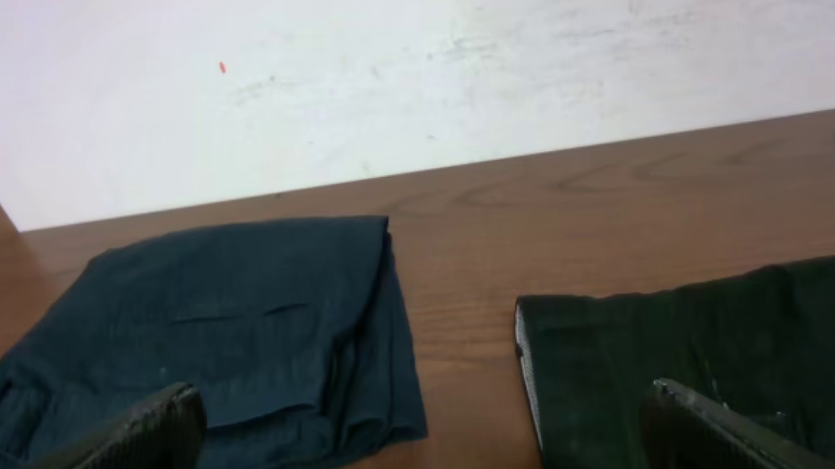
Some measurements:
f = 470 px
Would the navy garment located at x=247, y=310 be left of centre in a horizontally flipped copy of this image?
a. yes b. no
b
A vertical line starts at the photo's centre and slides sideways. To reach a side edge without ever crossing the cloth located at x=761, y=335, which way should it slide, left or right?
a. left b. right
a
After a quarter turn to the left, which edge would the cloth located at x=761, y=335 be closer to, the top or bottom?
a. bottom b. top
b
